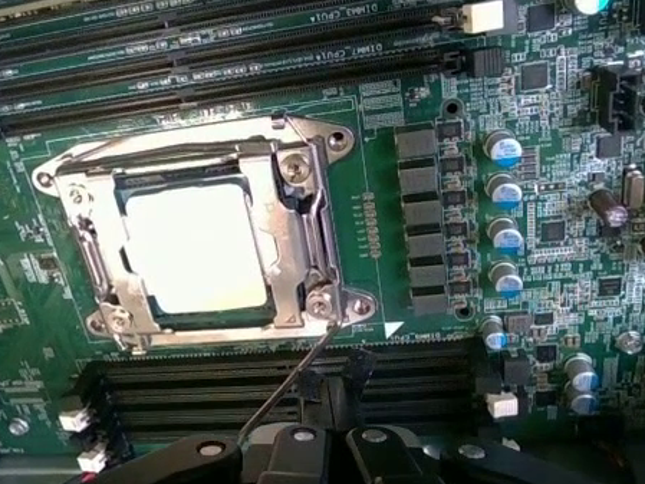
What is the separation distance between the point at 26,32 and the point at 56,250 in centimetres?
7.2

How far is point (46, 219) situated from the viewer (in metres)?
0.182

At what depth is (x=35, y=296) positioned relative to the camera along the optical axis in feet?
0.644

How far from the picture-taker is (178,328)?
0.192 m

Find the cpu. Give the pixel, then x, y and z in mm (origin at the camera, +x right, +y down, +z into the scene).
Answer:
(194, 250), at (-40, 3, 173)

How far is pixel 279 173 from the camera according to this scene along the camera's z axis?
16.4cm

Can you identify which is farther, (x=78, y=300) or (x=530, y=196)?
(x=78, y=300)

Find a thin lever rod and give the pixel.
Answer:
(290,382)

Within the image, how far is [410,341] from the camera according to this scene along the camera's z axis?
0.192 meters

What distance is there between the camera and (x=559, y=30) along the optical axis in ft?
0.478

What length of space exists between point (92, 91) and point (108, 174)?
25mm

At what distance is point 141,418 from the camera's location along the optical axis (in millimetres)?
213

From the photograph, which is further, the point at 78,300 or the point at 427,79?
the point at 78,300

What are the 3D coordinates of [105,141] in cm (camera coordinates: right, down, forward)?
(-6.6, -3.0, 16.6)

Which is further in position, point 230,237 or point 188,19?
point 230,237

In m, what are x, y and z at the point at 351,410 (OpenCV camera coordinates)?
(0.007, 0.040, 0.135)

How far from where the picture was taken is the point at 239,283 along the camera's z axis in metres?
0.177

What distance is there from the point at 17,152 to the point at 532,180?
0.156 m

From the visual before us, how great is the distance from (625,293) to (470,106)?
77 millimetres
